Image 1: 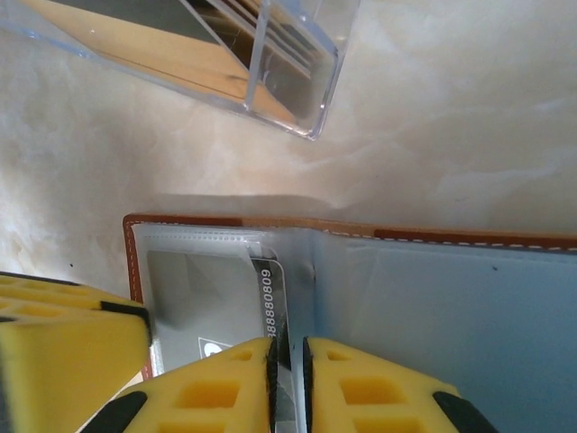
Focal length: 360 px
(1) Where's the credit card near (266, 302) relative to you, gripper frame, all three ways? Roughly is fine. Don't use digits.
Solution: Left: one centimetre; up: one centimetre; forward: one centimetre
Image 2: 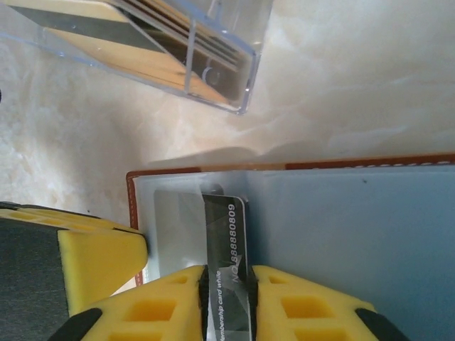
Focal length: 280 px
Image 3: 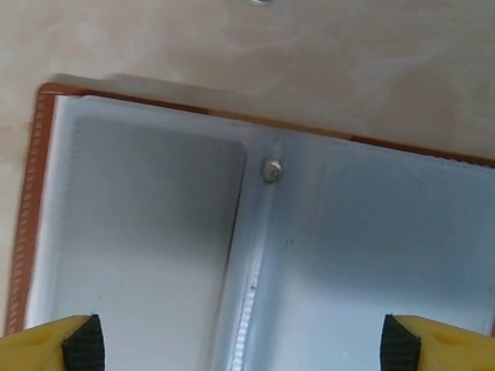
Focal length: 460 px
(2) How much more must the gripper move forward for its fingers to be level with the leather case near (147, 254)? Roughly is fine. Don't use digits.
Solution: Five centimetres
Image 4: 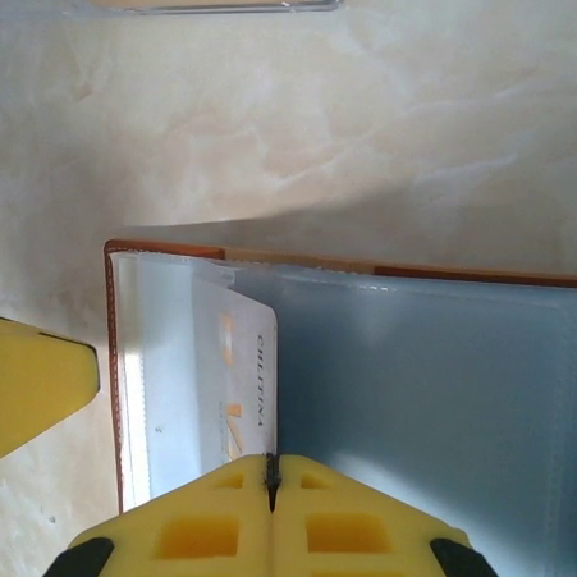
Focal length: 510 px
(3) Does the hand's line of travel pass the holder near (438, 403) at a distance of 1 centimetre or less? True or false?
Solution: False
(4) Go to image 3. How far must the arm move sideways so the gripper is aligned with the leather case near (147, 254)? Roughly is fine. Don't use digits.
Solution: Left: three centimetres
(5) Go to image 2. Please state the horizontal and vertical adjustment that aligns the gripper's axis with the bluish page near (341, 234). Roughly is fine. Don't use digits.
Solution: Right: three centimetres; up: two centimetres
